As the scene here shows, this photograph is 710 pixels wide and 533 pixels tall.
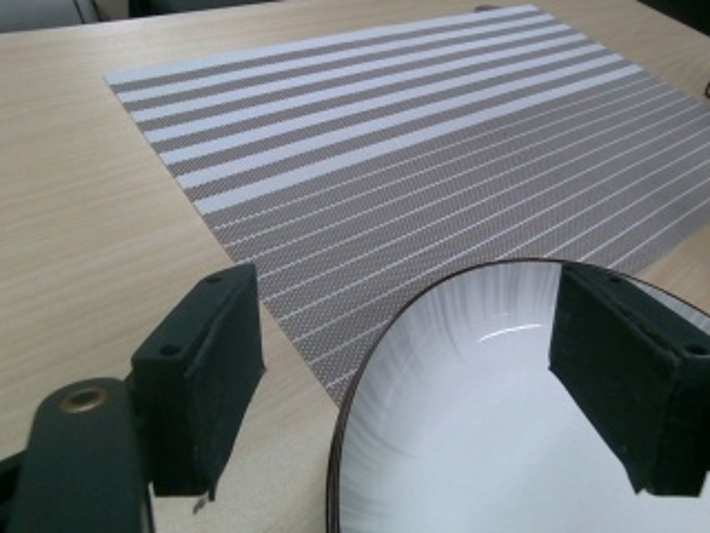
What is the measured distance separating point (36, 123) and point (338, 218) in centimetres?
18.4

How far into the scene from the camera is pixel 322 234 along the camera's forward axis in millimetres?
256

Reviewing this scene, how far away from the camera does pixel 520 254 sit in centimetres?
27.0

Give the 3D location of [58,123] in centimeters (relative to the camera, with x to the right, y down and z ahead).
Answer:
(-17.3, -8.4, 28.1)

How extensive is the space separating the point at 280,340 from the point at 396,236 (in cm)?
9.0

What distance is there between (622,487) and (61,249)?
0.853 ft

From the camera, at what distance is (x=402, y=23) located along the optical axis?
1.460 feet

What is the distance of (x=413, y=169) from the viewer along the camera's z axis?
30.4 centimetres

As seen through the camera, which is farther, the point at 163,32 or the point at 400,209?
the point at 163,32

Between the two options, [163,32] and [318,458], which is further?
[163,32]

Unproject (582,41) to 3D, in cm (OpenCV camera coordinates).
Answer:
(23.3, -23.1, 48.8)

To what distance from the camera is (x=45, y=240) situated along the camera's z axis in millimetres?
226

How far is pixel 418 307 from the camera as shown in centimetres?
18.0

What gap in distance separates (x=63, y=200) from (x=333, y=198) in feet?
0.457

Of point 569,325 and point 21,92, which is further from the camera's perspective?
point 21,92

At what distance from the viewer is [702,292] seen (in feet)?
0.895

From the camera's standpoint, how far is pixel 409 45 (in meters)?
0.418
